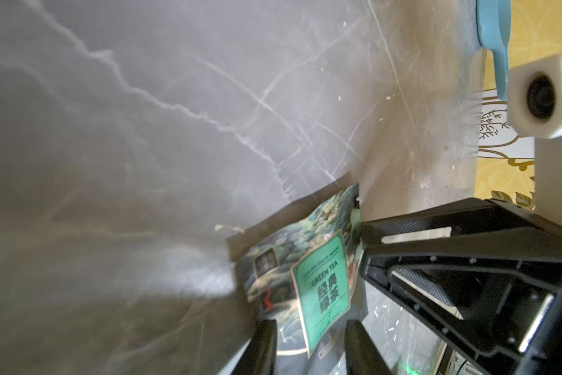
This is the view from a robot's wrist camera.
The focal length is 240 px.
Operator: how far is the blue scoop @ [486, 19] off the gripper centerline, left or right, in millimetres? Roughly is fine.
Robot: right 249mm
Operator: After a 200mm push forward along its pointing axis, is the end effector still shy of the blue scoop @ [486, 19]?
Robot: yes
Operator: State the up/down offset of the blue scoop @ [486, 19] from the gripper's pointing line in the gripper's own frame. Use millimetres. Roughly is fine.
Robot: up 147mm
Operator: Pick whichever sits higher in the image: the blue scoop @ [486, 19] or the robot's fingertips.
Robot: the blue scoop @ [486, 19]
